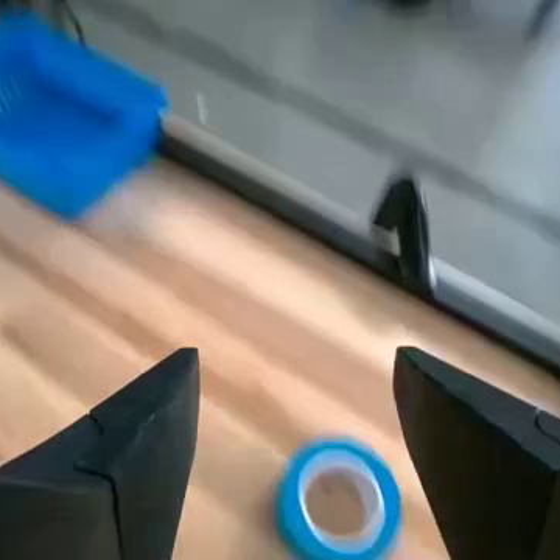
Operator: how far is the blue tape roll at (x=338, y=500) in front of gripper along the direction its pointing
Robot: 11.1 centimeters
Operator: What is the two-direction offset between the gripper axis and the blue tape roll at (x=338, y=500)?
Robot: right: 3.3 centimeters; down: 14.6 centimeters
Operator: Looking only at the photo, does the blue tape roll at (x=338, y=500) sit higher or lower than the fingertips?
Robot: lower
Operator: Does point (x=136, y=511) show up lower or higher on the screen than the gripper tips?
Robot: lower
